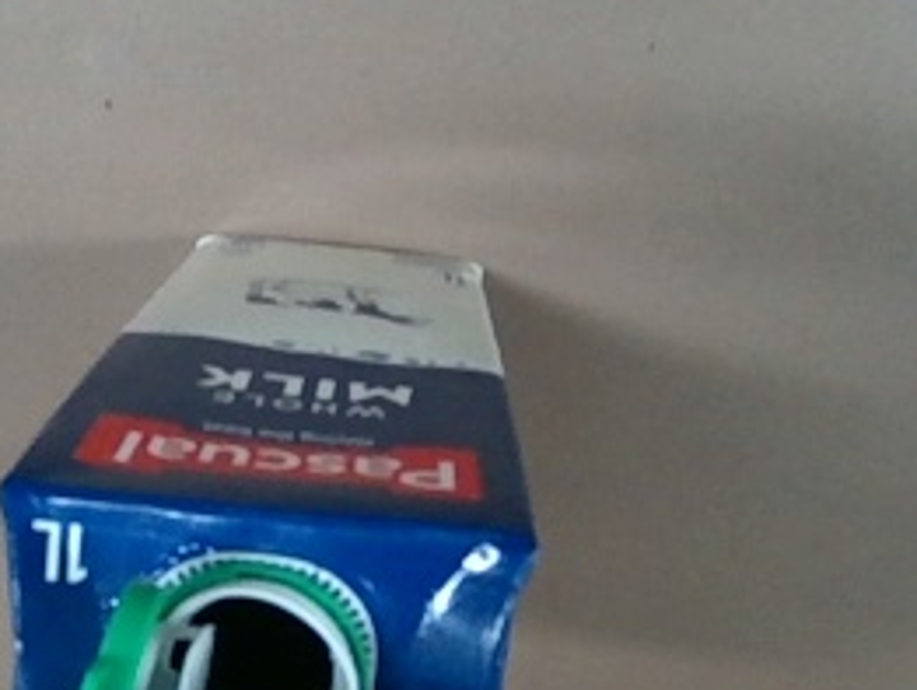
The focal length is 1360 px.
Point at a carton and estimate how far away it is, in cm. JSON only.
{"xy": [264, 523], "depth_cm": 17.7}
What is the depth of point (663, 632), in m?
0.388
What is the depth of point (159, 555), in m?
0.178
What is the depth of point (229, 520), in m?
0.177
